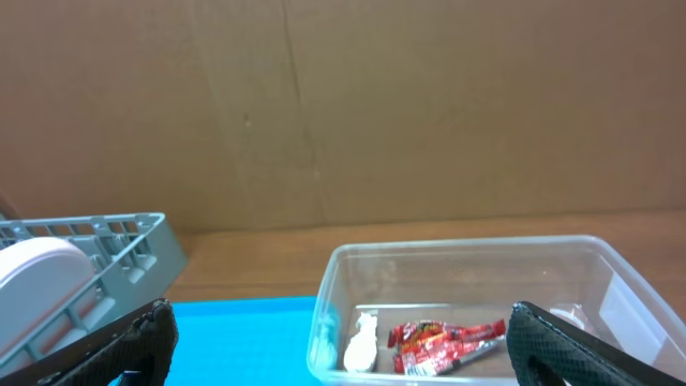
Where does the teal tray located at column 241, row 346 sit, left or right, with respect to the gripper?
From what I can see, left.

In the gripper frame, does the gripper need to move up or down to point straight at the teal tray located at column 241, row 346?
It's down in the gripper's frame.

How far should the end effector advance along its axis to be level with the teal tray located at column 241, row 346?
It's 25.5 centimeters.

